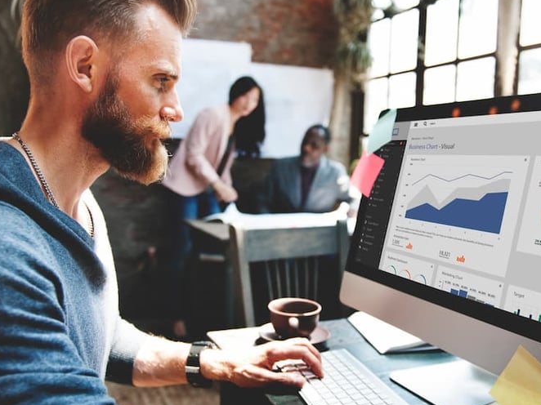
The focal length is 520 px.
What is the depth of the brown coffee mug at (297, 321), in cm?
114.3
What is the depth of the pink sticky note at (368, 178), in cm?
117.7
